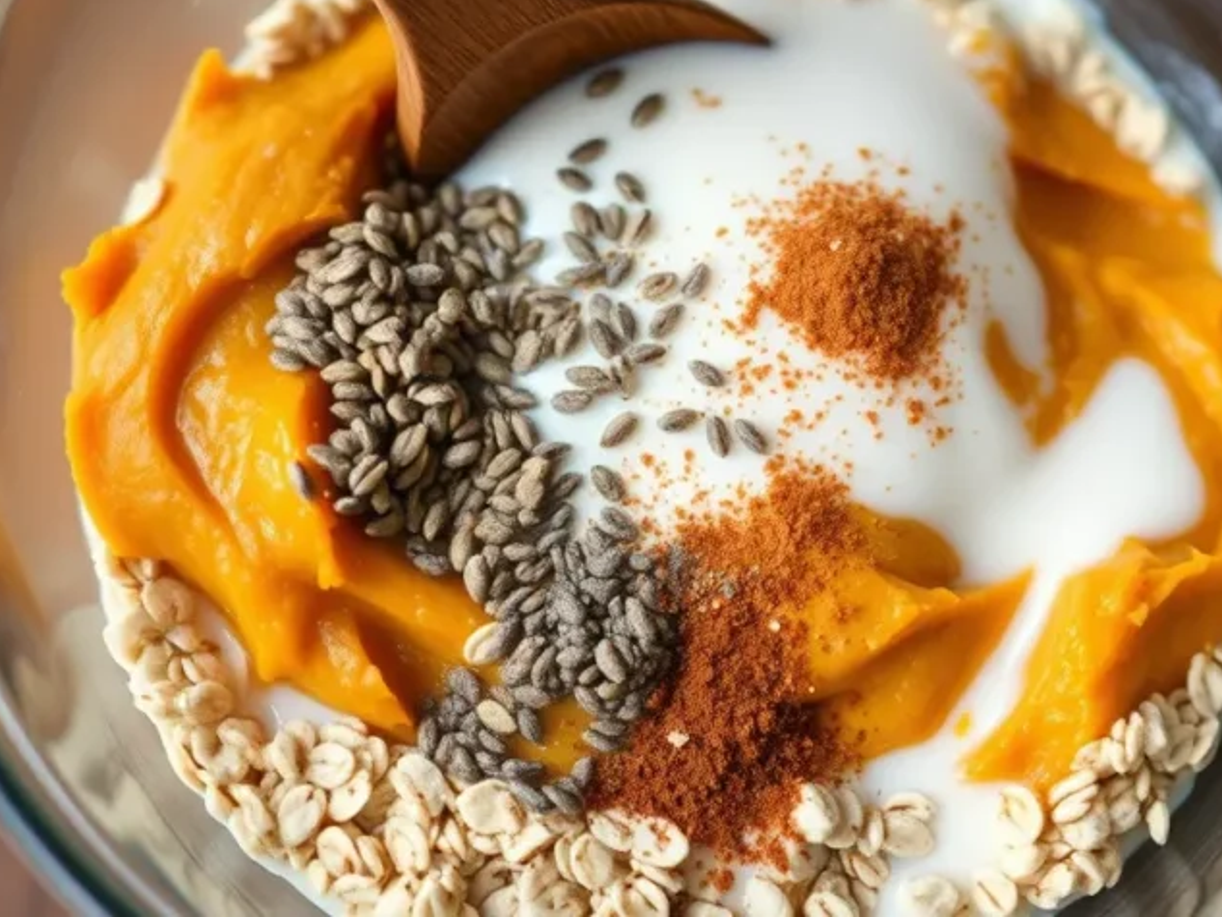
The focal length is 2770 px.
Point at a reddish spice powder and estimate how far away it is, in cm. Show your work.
Position in the image: (742, 670)
Edge pixels: (695, 840), (798, 466)
Span in the image = sqrt((798 - 695)^2 + (840 - 466)^2) = 388 px
Actual span ≈ 4.2 cm
Depth = focal length * actual span / span in the image = 2770 * 4.2 / 388 = 30.0 cm
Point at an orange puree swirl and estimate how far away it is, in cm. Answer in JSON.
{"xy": [865, 622], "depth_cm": 29.4}
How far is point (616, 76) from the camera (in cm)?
32.2
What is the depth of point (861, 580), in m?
0.29
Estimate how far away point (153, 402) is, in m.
0.30
